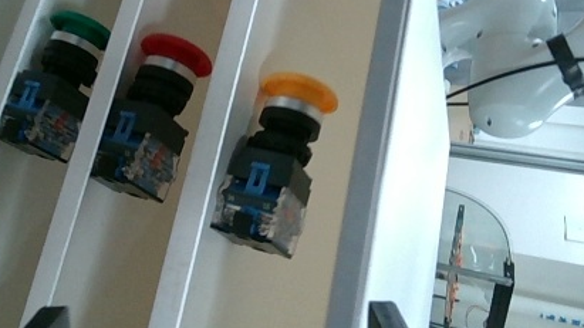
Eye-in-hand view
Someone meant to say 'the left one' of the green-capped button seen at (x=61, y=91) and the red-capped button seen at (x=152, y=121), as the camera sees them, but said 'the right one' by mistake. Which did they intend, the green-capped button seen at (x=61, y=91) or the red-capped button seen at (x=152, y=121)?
the green-capped button
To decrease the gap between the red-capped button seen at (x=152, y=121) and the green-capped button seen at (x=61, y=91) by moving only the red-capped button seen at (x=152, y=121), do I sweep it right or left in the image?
left
